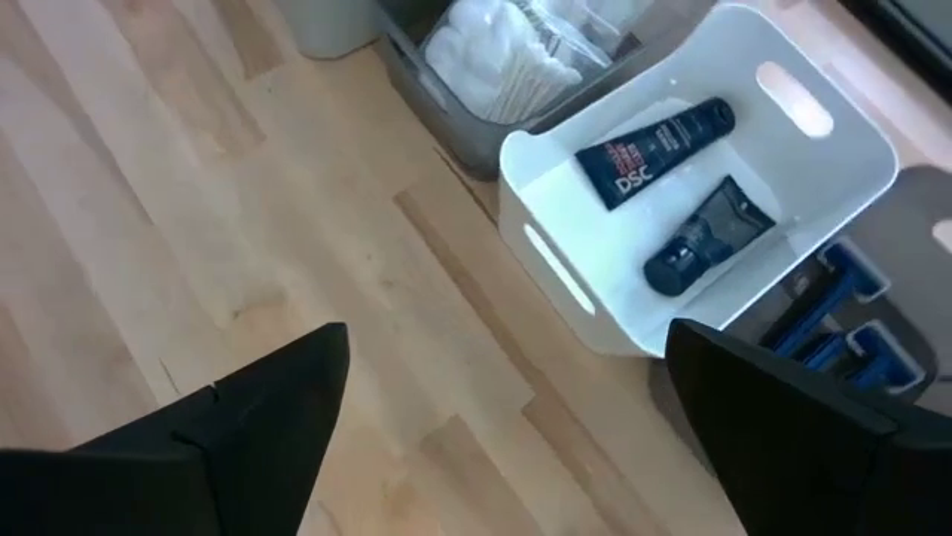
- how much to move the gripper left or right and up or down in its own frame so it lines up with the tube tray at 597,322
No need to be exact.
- The in-plane displacement from the gripper axis to the tube tray at 597,322 amounts to 52 mm right and 59 mm down.
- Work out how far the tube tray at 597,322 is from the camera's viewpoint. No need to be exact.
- The distance from the camera to the tube tray at 597,322 comes out to 251 mm.
